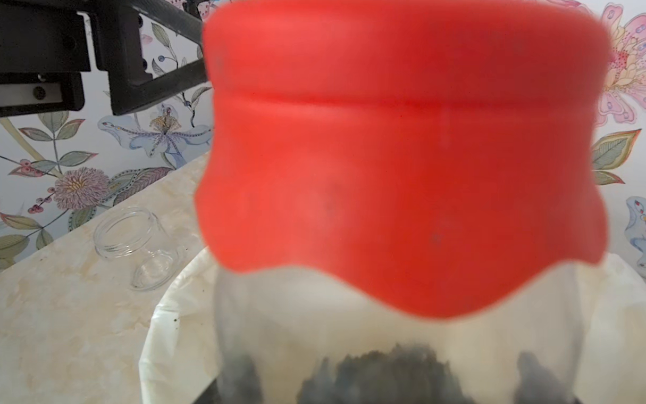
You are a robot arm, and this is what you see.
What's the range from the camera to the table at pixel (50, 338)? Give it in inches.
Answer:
23.8 in.
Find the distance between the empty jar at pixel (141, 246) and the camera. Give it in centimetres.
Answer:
70.0 cm.
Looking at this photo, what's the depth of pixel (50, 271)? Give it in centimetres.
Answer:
69.3 cm.
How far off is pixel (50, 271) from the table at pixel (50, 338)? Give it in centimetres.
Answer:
13.3 cm.
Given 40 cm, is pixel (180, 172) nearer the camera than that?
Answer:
No.
